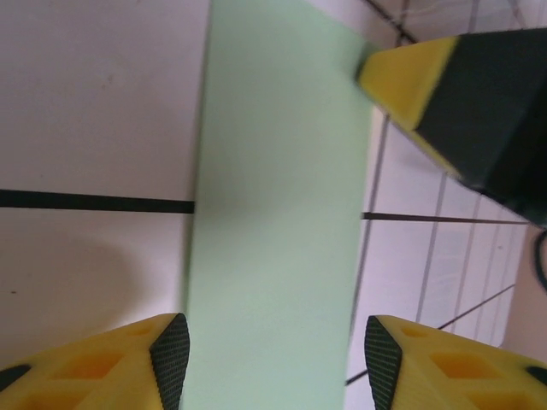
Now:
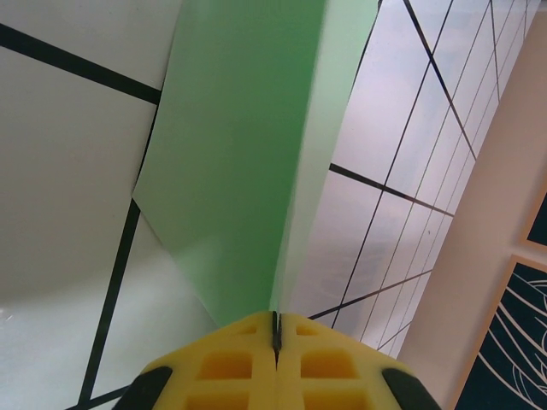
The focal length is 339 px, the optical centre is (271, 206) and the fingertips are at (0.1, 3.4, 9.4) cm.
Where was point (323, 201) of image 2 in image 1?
[372, 246]
